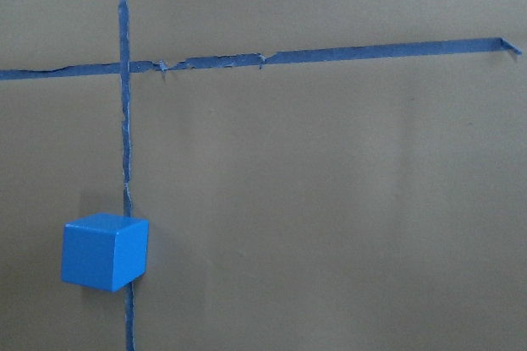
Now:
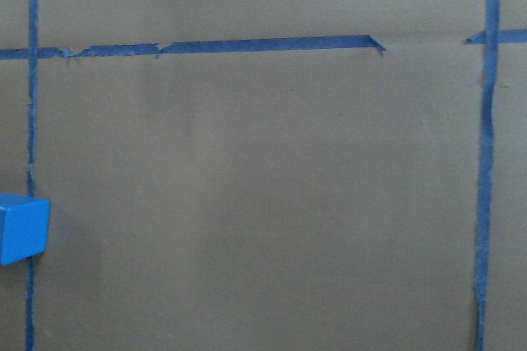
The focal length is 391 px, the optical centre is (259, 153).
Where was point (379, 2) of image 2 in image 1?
[511, 2]
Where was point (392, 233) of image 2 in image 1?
out of view
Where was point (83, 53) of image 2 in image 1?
[179, 66]
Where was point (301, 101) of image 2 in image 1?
[424, 111]
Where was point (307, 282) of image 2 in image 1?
[433, 304]
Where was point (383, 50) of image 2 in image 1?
[518, 53]
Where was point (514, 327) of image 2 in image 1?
out of view
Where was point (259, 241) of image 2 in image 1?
[378, 261]
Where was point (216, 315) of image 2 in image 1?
[331, 339]
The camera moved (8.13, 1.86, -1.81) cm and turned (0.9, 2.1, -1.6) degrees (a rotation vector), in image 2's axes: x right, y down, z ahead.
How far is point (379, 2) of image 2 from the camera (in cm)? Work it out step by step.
Match in image 1: (511, 2)
Lens distortion: small
With the camera's turn undone = (511, 2) rotated by (-0.9, -2.1, 1.6) degrees = (494, 19)
Shift in x = 494 - 379 = 115 px
Pixels from centre = 494 - 259 = 235 px
Depth = (focal length * move right - pixels from centre * move ahead) / shift = (391 * 8.13 - 235 * (-1.81)) / 115 = (3178.83 - (-425.35)) / 115 = 3604.18 / 115 = 31.3 cm
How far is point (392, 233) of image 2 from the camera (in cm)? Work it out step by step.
Match in image 1: out of view, so can't triangulate
Depth by eye ≈ 31.4 cm
